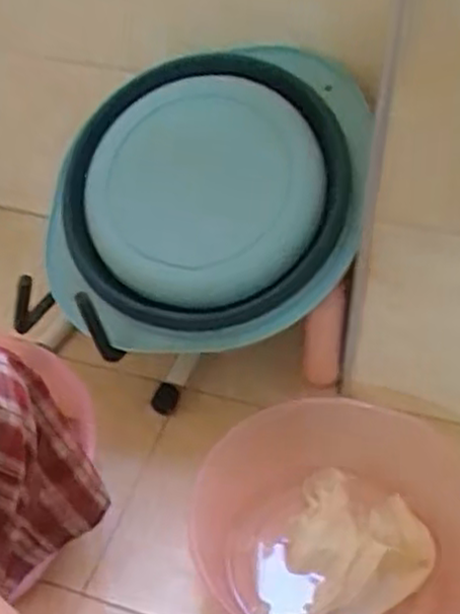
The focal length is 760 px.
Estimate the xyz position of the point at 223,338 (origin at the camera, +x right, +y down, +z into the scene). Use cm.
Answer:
(-0.8, 3.5, 84.0)

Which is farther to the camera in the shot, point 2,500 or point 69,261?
point 69,261

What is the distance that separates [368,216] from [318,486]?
0.995 ft

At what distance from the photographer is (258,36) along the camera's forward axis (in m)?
0.93

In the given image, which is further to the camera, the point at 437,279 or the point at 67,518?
the point at 437,279

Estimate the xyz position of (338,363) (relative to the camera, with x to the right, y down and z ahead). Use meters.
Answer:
(0.136, 0.070, 0.949)

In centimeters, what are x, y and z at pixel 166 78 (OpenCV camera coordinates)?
(-7.6, -27.4, 90.4)

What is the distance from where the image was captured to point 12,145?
44.29 inches

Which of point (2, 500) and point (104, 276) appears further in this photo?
point (104, 276)

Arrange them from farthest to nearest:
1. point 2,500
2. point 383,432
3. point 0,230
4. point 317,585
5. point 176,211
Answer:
point 0,230
point 176,211
point 383,432
point 317,585
point 2,500

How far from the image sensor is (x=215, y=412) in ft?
3.17

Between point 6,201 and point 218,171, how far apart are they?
17.86 inches

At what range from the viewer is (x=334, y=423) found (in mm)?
838

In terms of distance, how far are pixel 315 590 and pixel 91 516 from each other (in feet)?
0.93

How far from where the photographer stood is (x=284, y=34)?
0.92 meters

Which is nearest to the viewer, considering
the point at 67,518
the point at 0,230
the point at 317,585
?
the point at 67,518

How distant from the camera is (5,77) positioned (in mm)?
1033

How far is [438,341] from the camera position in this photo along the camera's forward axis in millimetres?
874

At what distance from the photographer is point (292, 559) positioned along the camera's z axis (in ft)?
2.62

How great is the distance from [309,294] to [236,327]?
9.2 centimetres

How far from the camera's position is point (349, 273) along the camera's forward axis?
34.10 inches

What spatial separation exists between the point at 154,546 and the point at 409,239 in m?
0.43

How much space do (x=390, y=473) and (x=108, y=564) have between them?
32.8cm
